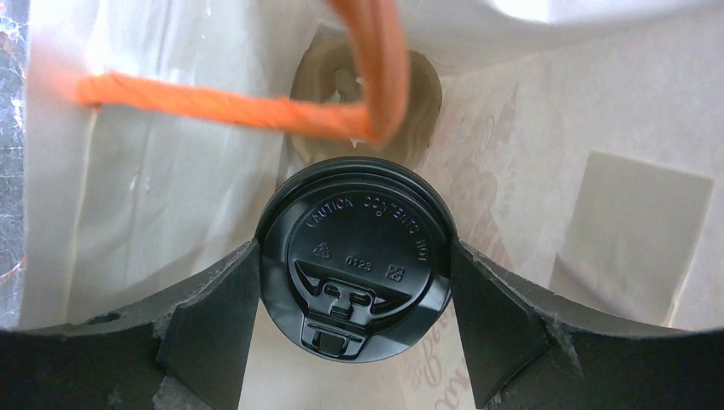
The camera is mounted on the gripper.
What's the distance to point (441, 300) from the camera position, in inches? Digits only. 5.7
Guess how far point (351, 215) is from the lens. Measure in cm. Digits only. 14.1
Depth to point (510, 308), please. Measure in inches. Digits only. 3.4
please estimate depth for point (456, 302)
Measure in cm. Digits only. 13.5
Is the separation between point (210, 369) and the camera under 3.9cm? no
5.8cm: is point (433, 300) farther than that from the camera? yes
